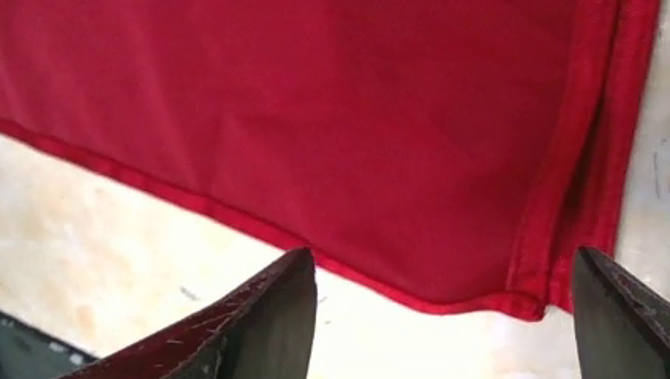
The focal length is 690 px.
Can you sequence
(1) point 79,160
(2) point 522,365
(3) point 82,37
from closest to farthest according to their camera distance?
(2) point 522,365 → (3) point 82,37 → (1) point 79,160

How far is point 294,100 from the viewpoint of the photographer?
0.671ft

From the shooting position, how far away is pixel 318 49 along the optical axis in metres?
0.19

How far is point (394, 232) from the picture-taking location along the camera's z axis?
0.676 feet

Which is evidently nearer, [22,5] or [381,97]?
[381,97]

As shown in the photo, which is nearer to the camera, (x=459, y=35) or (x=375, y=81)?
(x=459, y=35)

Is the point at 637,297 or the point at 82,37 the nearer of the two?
the point at 637,297

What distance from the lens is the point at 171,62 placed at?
0.23 metres

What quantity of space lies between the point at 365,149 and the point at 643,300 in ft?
0.35

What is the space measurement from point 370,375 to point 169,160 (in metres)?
0.11

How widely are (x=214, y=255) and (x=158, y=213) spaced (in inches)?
1.13

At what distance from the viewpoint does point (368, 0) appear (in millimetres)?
171

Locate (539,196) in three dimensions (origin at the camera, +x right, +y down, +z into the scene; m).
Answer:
(0.052, 0.002, 0.168)

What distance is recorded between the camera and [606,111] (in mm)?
146

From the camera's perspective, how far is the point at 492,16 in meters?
0.15

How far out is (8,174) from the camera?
343 mm

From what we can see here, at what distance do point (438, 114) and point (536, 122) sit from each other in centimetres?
2.7

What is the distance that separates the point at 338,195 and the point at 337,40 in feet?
0.17

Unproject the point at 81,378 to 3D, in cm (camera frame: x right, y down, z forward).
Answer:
(-2.9, 2.2, 8.8)

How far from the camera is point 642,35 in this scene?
5.22 inches

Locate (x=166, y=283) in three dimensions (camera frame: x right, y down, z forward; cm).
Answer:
(-6.9, 3.9, 30.7)

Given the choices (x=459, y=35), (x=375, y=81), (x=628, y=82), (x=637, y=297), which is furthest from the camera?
(x=375, y=81)

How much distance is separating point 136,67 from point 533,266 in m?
0.15
